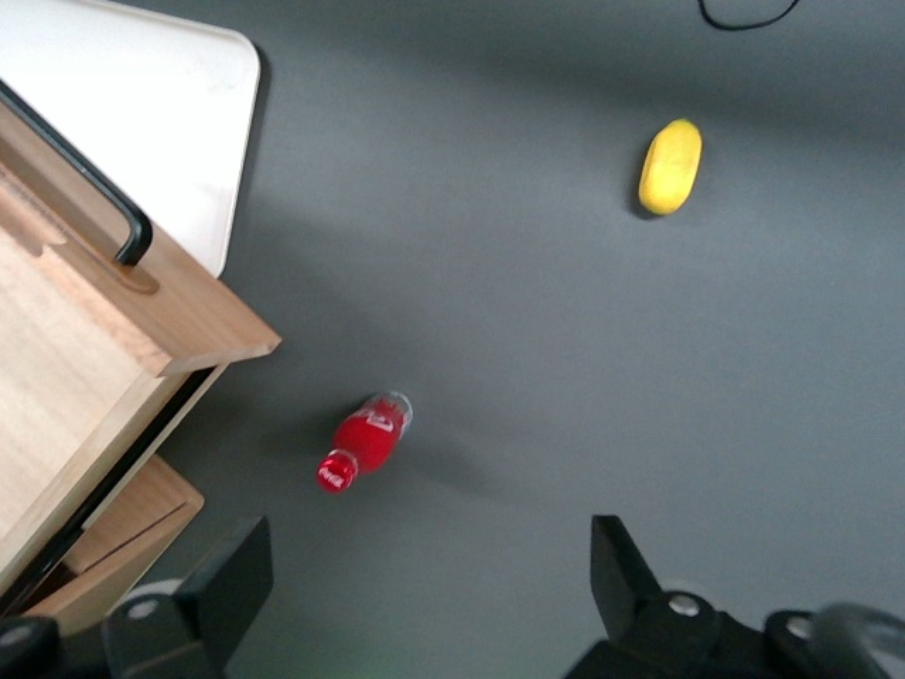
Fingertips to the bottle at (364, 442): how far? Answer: ~32.2 cm
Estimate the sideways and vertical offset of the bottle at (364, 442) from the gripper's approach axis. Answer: left: 7.3 cm / down: 7.4 cm
